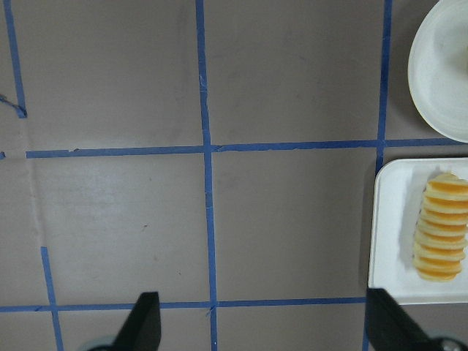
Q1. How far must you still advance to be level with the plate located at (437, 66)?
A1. The plate located at (437, 66): 29.9 cm.

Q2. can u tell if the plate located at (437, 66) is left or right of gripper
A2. Pretty sure it's right.

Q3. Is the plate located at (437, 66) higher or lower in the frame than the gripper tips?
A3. The plate located at (437, 66) is higher in the frame.

